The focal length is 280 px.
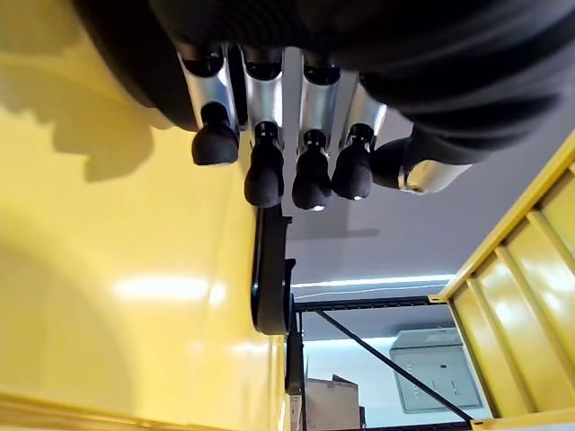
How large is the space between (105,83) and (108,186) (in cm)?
4.0

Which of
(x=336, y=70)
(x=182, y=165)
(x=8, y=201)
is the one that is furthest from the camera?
(x=182, y=165)

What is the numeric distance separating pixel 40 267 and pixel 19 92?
0.05 m

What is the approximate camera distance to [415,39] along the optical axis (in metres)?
0.05

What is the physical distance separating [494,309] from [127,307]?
835 mm

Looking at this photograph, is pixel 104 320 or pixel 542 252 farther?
pixel 542 252

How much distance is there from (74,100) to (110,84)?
23mm

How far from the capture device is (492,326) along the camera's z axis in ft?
2.28

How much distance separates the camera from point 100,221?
0.10 metres

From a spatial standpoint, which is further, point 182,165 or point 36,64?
point 182,165

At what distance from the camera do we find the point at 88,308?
0.318ft

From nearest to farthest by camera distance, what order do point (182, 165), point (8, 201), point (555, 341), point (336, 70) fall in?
1. point (8, 201)
2. point (336, 70)
3. point (182, 165)
4. point (555, 341)

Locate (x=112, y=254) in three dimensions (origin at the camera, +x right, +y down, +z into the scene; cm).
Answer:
(-7.1, 0.9, 11.0)

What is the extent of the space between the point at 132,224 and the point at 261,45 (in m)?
0.10

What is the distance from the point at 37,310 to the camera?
78 mm

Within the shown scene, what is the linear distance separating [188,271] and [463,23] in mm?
176

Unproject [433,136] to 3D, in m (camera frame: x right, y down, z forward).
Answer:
(0.037, -0.026, 0.074)

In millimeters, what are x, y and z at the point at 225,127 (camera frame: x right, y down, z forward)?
(-26, -40, 106)

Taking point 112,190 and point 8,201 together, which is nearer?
point 8,201

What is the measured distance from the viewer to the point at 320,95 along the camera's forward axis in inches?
4.07

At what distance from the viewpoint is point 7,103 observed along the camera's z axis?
0.232ft

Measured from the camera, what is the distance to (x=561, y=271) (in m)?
0.51

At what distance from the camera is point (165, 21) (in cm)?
6.5
